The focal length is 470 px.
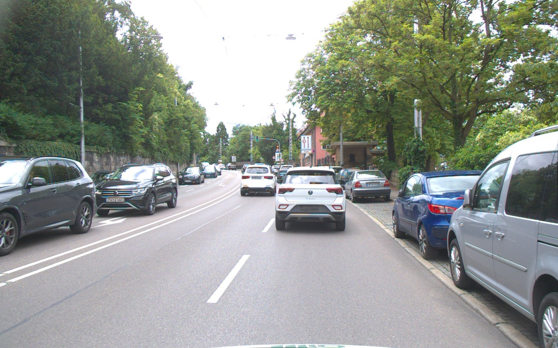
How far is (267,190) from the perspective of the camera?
80.0 feet

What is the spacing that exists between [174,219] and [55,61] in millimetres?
13054

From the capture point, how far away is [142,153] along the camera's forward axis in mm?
36688

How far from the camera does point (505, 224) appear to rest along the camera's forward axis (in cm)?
456

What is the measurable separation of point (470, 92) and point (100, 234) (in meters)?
14.7

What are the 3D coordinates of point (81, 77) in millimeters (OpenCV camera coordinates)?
(-10443, -4627, 24300)

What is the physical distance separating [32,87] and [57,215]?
14.6 meters

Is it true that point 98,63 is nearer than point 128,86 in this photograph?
Yes

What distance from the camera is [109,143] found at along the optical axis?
28.5 m

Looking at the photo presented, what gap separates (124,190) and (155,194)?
4.33ft

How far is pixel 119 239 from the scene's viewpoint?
1024 cm

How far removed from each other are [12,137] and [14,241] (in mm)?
13089

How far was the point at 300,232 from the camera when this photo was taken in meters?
11.2

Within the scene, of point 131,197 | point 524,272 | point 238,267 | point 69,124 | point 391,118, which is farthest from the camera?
point 391,118

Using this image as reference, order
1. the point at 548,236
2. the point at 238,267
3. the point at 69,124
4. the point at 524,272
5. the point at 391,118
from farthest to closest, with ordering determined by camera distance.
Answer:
the point at 391,118
the point at 69,124
the point at 238,267
the point at 524,272
the point at 548,236

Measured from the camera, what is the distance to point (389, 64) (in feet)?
56.6

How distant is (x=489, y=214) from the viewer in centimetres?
513

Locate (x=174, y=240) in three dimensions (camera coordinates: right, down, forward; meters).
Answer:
(-2.32, 1.41, 9.96)

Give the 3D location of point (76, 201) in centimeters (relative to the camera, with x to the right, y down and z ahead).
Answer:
(-472, 67, 1068)

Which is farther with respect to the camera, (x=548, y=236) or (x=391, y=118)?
(x=391, y=118)

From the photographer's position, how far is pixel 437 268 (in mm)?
7213

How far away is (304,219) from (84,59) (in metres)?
19.3

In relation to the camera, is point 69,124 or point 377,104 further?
point 377,104
